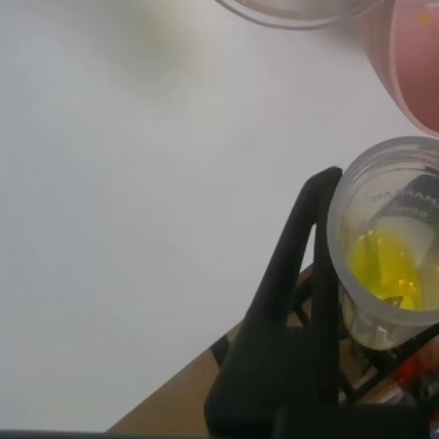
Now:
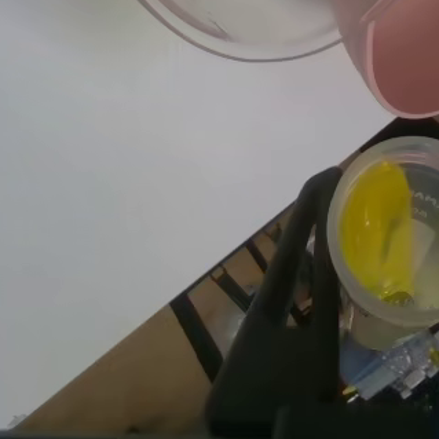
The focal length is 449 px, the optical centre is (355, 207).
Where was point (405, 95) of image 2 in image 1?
[433, 115]
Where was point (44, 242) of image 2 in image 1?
[94, 265]
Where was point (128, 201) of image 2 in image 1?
[172, 228]
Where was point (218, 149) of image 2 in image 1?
[257, 180]
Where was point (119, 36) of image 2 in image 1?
[168, 64]
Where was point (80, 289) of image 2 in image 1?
[124, 319]
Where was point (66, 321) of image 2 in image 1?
[110, 354]
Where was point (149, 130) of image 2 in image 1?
[193, 156]
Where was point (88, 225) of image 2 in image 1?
[134, 250]
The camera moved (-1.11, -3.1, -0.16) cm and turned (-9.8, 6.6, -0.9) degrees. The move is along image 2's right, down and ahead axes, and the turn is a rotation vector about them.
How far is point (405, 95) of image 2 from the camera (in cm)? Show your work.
In image 1: (433, 115)
Lens distortion: small
With the camera's turn undone = (433, 115) rotated by (9.8, -6.6, 0.9) degrees = (385, 34)
Shift in y = 34 - 95 = -61 px
Pixels from centre = 34 - 207 = -173 px
Depth = (focal length * move down - pixels from centre * move ahead) / shift = (449 * (-3.1) - (-173) * (-0.16)) / (-61) = (-1391.9 - 27.68) / (-61) = -1419.58 / (-61) = 23.3 cm
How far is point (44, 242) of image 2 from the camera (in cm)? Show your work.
In image 1: (94, 265)
Lens distortion: small
With the camera's turn undone = (94, 265) rotated by (9.8, -6.6, 0.9) degrees = (21, 184)
Shift in y = 184 - 242 = -58 px
Pixels from centre = 184 - 207 = -23 px
Depth = (focal length * move down - pixels from centre * move ahead) / shift = (449 * (-3.1) - (-23) * (-0.16)) / (-58) = (-1391.9 - 3.68) / (-58) = -1395.58 / (-58) = 24.1 cm
